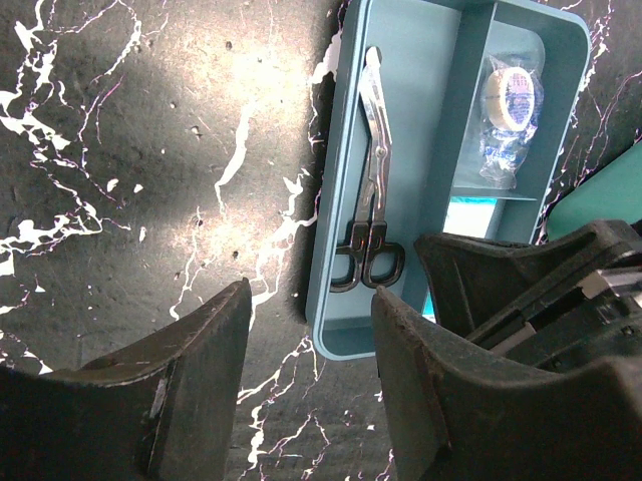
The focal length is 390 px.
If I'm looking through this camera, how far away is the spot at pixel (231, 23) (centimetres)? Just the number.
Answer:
18.4
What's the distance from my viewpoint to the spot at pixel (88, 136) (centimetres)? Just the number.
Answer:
18.0
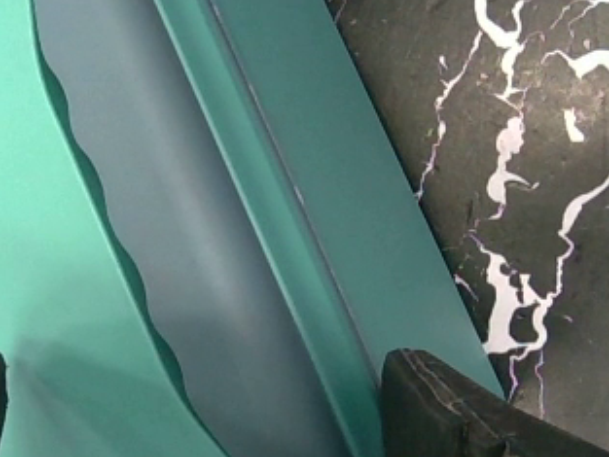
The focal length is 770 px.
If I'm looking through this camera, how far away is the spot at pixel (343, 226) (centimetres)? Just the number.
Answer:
17.3
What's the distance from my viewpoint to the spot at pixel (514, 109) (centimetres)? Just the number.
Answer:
26.4
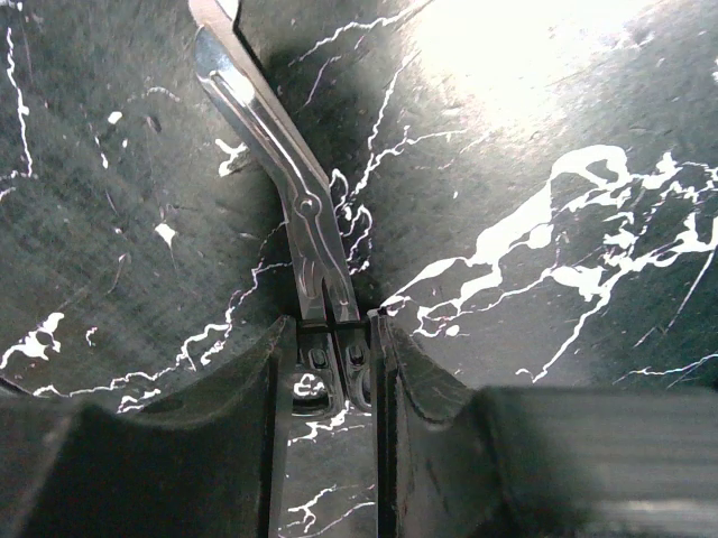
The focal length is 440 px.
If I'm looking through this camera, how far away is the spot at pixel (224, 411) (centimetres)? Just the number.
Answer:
6.7
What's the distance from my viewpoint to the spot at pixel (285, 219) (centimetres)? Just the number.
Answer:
12.8
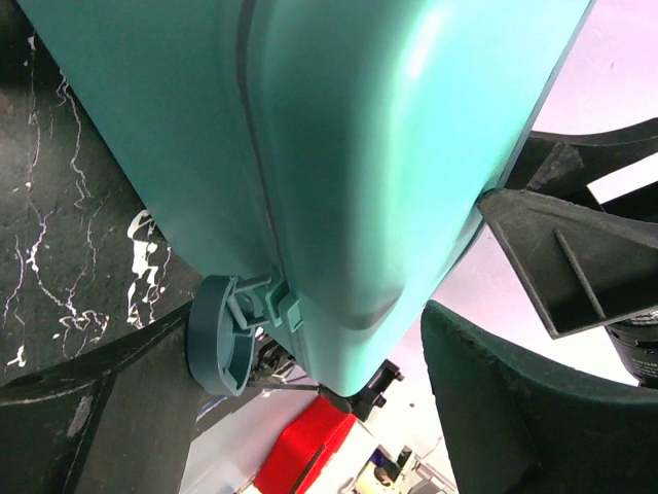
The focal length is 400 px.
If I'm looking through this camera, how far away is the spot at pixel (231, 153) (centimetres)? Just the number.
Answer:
11.1
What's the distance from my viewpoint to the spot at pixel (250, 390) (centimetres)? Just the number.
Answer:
55.4
